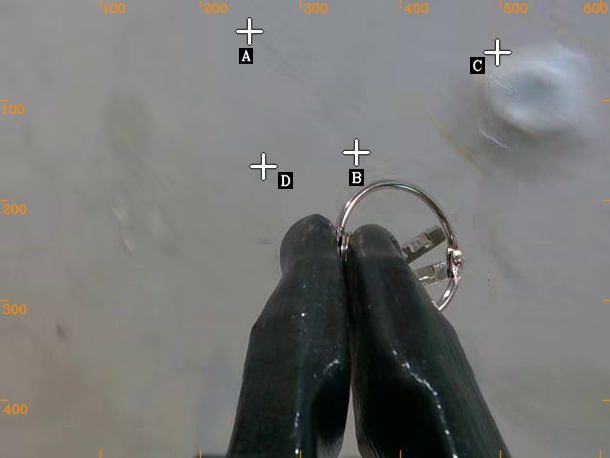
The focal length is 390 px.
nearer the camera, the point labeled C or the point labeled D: point labeled C
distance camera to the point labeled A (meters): 0.262
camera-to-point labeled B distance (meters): 0.238
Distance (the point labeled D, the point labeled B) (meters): 0.068
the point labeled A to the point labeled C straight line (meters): 0.159
